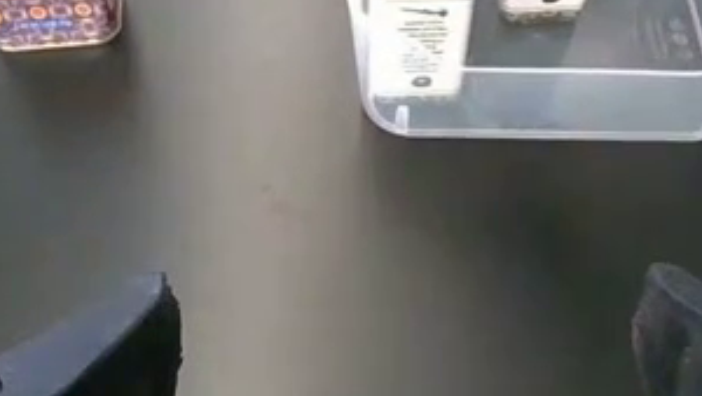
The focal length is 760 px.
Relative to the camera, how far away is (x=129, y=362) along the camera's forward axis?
8.4cm

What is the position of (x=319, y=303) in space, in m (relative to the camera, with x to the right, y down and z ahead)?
(-0.014, 0.045, 0.326)

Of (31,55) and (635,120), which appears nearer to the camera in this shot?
(635,120)

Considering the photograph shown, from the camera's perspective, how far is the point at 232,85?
383 millimetres

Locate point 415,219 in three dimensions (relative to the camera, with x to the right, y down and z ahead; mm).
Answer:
(29, 9, 346)

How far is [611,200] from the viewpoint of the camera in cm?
35.1

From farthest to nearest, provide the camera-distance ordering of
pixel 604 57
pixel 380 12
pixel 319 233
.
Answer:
pixel 604 57
pixel 319 233
pixel 380 12

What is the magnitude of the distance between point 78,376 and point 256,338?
24.9 cm

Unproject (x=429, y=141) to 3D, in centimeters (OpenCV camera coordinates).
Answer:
(3.7, -2.7, 36.6)

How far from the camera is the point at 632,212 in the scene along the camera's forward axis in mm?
348

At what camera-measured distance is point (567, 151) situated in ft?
1.20

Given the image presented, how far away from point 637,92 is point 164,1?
24.9 cm

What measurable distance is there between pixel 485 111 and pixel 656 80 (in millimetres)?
74

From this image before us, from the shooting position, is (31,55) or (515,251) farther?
(31,55)

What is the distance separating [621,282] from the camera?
0.33 metres

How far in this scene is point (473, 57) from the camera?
392mm

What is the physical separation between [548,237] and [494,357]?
0.204ft

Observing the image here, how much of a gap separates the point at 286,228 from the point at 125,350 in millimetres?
260

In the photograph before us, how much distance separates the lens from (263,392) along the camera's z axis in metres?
0.31

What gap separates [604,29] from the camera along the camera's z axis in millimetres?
401

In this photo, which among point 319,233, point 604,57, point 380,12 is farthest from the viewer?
point 604,57

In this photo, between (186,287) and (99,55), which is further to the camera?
(99,55)

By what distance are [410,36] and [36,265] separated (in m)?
0.19
